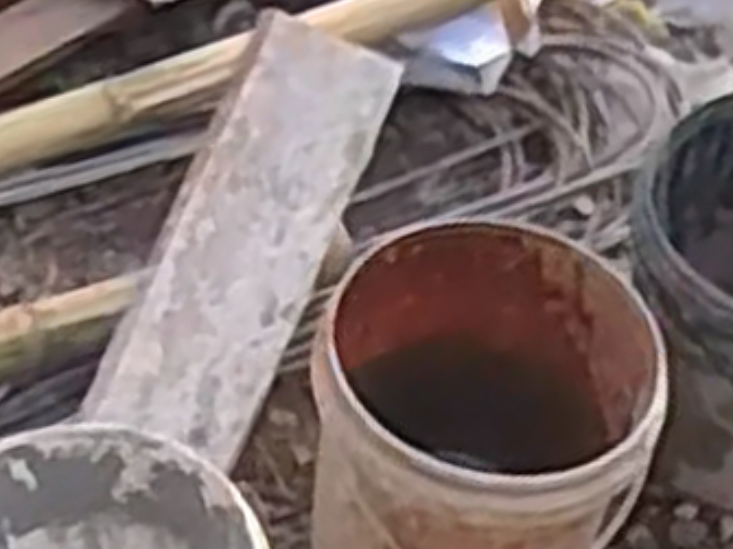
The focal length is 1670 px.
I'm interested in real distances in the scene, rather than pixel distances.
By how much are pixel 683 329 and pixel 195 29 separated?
0.726m

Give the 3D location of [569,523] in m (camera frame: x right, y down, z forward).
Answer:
(0.176, 0.216, 1.461)

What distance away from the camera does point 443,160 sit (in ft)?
6.757

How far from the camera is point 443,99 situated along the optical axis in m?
2.079

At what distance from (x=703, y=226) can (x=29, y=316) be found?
73.2cm

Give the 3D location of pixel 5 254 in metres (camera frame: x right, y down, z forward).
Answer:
(-0.419, -0.023, 1.913)

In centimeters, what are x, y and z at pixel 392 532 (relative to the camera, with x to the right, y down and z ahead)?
(2.3, 22.7, 147.0)

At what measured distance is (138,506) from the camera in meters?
1.449

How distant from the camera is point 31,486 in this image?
4.608ft

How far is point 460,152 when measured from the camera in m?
2.073

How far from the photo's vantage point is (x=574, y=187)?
6.523 ft

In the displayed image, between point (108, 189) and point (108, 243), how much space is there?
0.065 m

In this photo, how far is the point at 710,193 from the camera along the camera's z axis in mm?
1809

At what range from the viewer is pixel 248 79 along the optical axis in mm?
1808

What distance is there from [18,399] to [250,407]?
24.2 centimetres

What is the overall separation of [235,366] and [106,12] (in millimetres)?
550

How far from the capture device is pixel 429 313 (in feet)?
5.328
